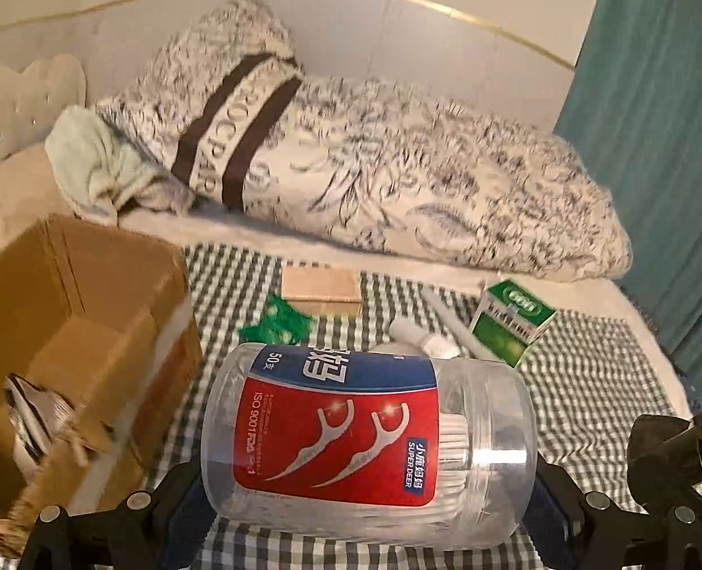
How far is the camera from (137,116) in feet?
1.579

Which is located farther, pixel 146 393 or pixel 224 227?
pixel 224 227

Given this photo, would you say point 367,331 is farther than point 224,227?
No

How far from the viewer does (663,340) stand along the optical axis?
1578mm

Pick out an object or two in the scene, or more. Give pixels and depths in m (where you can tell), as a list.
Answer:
- clear floss-pick jar (370, 439)
- open cardboard box (68, 342): 0.322 m

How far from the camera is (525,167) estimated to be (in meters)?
0.744

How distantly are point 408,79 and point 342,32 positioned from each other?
288 millimetres

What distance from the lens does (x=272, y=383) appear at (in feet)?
0.282

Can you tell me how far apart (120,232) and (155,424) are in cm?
17.8

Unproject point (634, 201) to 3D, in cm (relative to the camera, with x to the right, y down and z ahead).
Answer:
(135.3, -46.6, 125.4)

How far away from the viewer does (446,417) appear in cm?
7.9

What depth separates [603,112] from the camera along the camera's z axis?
1.054 m

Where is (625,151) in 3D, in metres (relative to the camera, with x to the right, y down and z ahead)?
(1.193, -0.655, 1.121)

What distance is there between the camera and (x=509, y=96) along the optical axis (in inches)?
41.80

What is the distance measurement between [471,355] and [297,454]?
1.387 feet

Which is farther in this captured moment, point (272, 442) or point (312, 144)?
point (312, 144)

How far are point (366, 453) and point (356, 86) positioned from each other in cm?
85.1

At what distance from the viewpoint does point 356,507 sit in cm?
7.1
